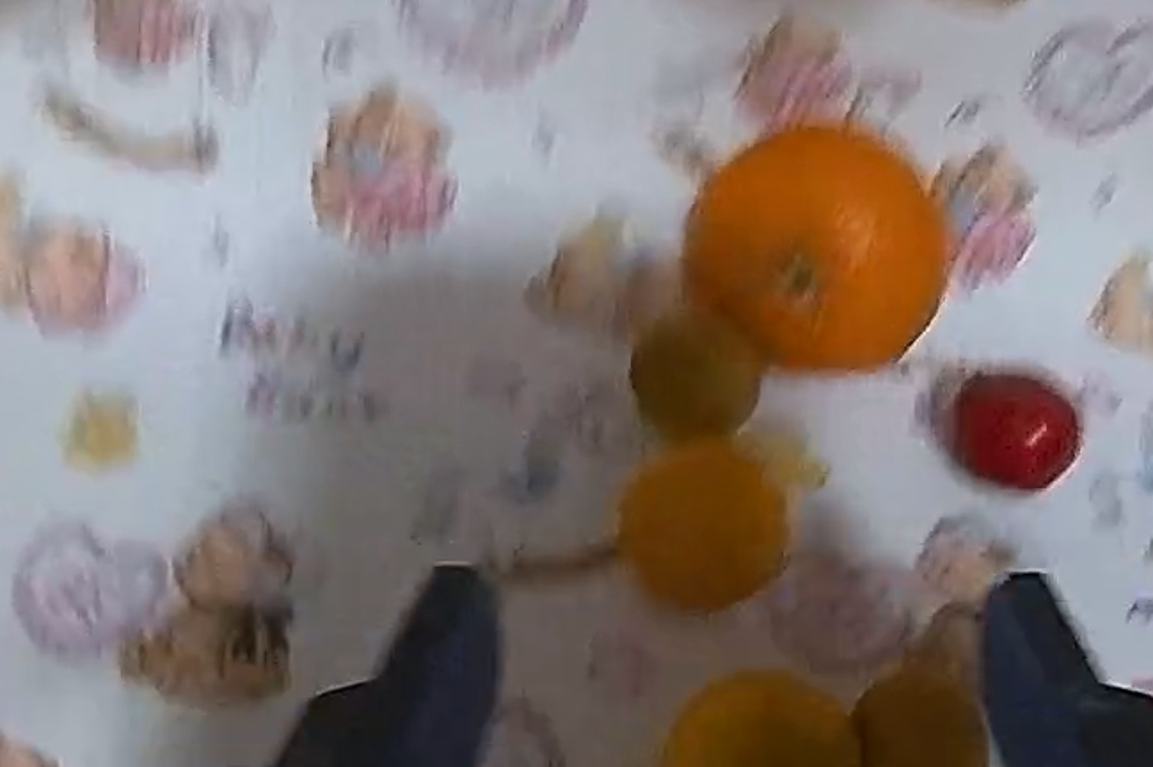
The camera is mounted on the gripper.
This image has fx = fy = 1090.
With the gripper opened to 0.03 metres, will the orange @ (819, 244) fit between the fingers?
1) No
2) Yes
1)
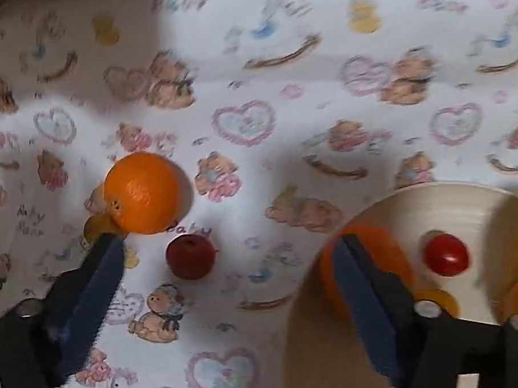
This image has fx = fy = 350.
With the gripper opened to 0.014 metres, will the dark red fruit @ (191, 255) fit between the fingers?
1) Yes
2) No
2)
